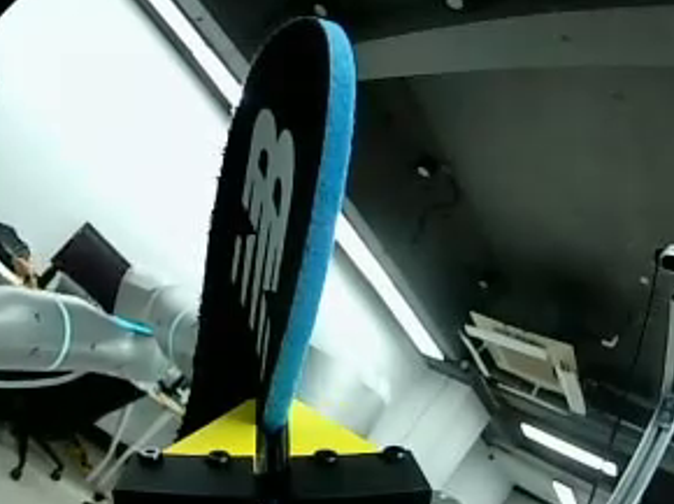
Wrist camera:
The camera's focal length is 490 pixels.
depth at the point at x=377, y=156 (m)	3.68
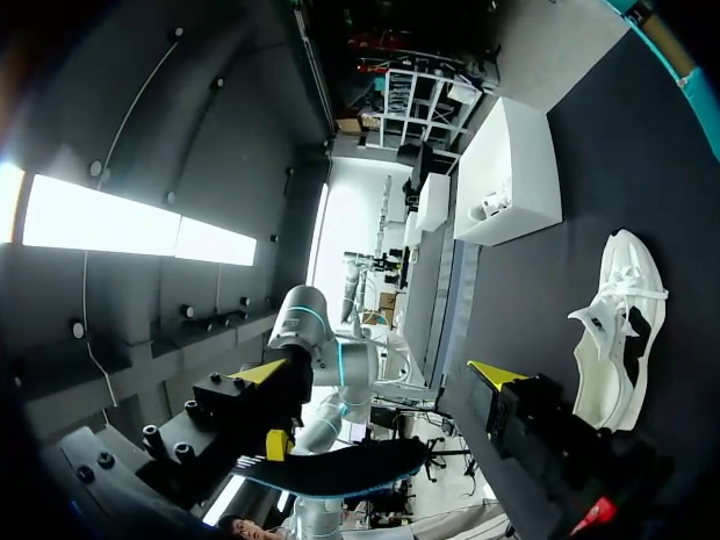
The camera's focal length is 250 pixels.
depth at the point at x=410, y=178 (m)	4.47
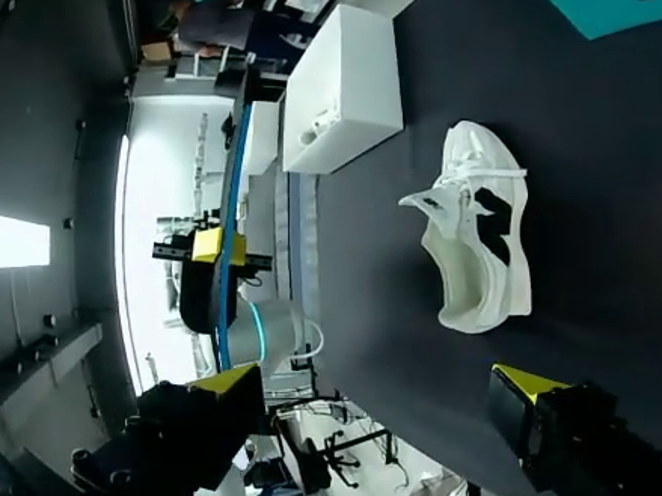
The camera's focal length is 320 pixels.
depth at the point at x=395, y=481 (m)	1.99
